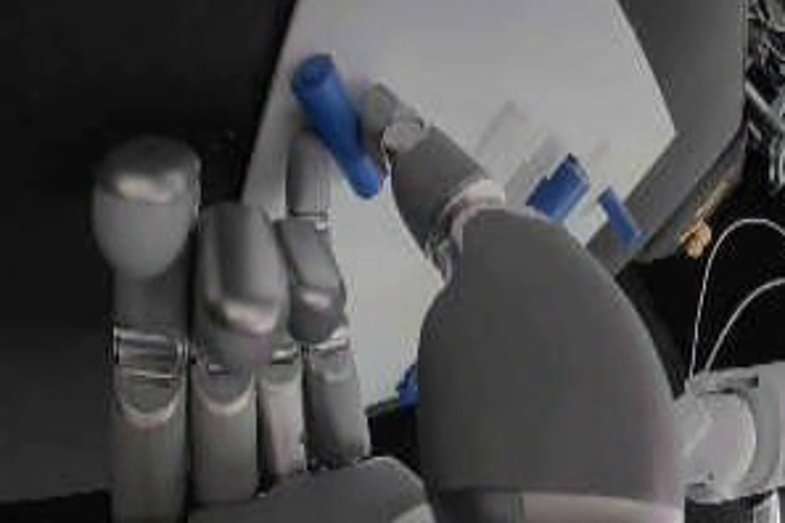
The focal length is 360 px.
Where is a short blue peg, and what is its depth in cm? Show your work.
Location: (336, 125)
Edge pixels: (305, 60), (372, 195)
Span in the image = √((372 - 305)² + (195 - 60)²) = 151 px
Physical span ≈ 4.8 cm
Distance from the camera = focal length · physical span / span in the image = 360 · 4.8 / 151 = 11.4 cm
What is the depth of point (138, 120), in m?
0.098
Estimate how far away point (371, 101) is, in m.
0.116
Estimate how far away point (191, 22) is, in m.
0.087
